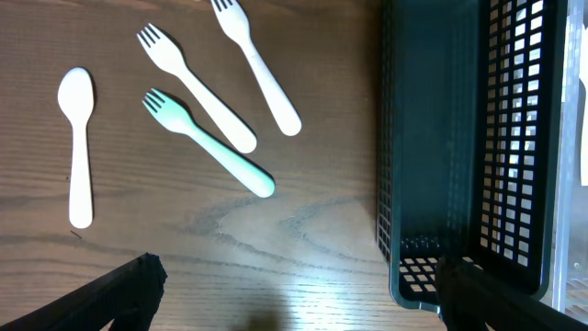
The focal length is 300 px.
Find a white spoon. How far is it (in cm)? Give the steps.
Location: (74, 93)
Edges: (75, 68), (75, 226)
Apparent size = 226 - 68 = 158 px
Real size ≈ 16.0 cm
Distance = focal length × real size / apparent size = 300 × 16.0 / 158 = 30.4 cm
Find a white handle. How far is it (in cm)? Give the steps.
Location: (230, 123)
Edges: (180, 75), (253, 149)
Apparent size = √((253 - 180)² + (149 - 75)²) = 104 px
Real size ≈ 10.3 cm
Distance = focal length × real size / apparent size = 300 × 10.3 / 104 = 29.7 cm
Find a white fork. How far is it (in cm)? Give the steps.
Location: (162, 50)
Edges: (142, 30), (254, 147)
Apparent size = √((254 - 142)² + (147 - 30)²) = 162 px
Real size ≈ 15.8 cm
Distance = focal length × real size / apparent size = 300 × 15.8 / 162 = 29.3 cm
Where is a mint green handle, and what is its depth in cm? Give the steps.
Location: (258, 182)
Edges: (193, 130), (272, 193)
Apparent size = √((272 - 193)² + (193 - 130)²) = 101 px
Real size ≈ 10.2 cm
Distance = focal length × real size / apparent size = 300 × 10.2 / 101 = 30.3 cm
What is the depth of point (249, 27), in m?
0.293
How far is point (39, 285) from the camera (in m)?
0.311
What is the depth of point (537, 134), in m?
0.234
